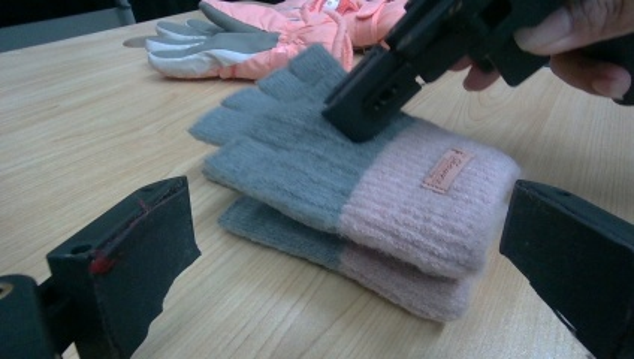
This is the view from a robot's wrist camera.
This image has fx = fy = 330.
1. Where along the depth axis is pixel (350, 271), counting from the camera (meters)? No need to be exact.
0.14 m
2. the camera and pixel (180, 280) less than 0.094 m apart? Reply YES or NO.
NO
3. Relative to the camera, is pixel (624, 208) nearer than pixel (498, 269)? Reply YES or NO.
NO
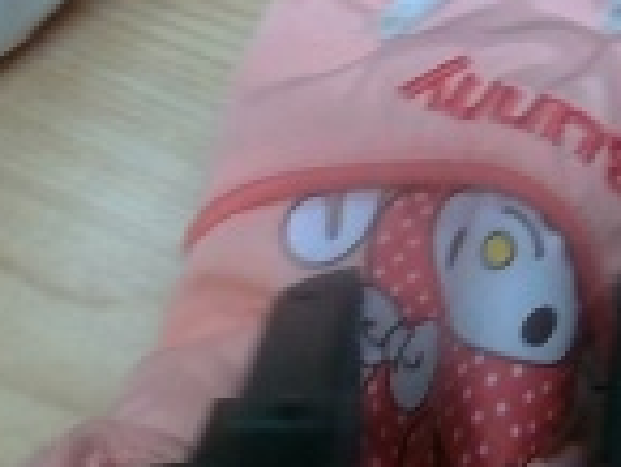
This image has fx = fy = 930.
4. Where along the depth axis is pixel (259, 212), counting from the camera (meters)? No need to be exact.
0.12 m
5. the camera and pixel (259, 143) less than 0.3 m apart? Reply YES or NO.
YES
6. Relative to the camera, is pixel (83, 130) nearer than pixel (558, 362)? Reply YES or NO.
NO
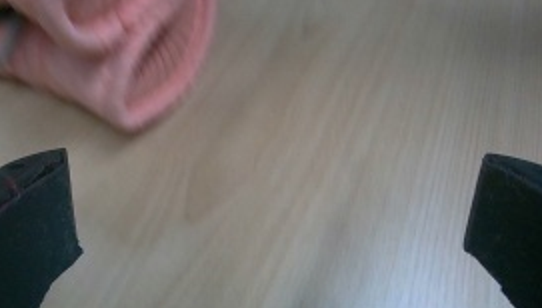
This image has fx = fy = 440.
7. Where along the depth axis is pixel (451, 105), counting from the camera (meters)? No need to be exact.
0.22 m
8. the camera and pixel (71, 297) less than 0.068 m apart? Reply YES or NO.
NO
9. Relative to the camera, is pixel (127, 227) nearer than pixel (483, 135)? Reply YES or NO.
YES
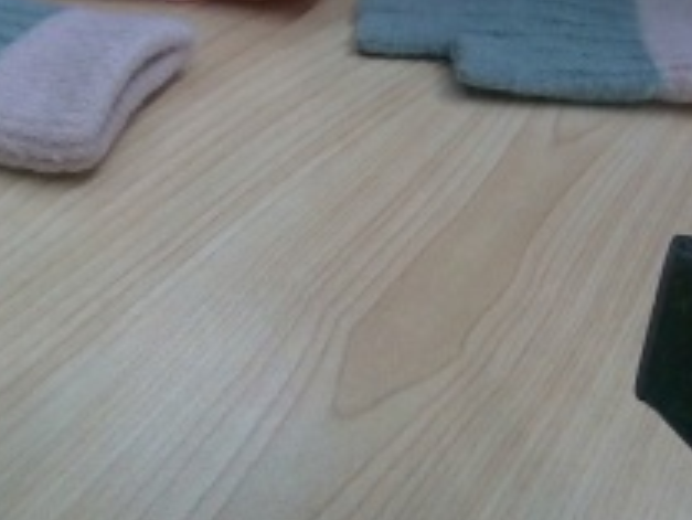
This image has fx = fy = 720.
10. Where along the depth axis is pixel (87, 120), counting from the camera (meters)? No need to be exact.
0.19 m
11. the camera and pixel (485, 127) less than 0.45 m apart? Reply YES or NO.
YES
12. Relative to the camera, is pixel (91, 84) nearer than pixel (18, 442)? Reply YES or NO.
NO
